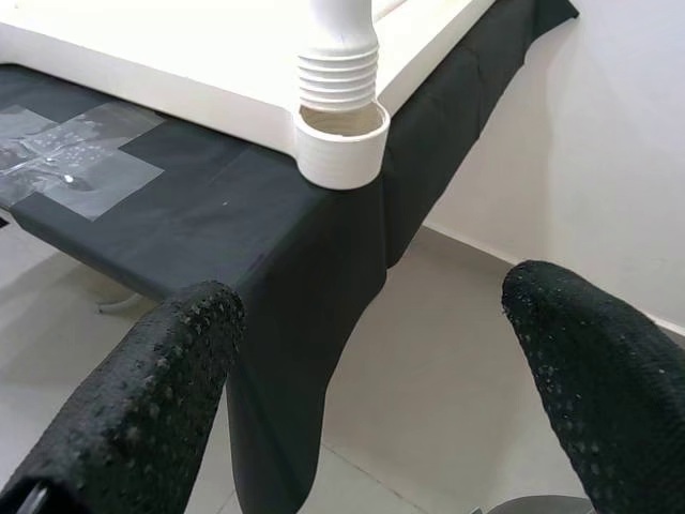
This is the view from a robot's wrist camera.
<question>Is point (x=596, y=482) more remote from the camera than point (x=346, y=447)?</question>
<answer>No</answer>
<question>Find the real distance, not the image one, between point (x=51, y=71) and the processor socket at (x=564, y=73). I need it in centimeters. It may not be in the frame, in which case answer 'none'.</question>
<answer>none</answer>
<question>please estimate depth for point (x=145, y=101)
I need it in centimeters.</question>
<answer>32.2 cm</answer>
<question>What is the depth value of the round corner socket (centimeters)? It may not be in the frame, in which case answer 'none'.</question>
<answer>24.3 cm</answer>
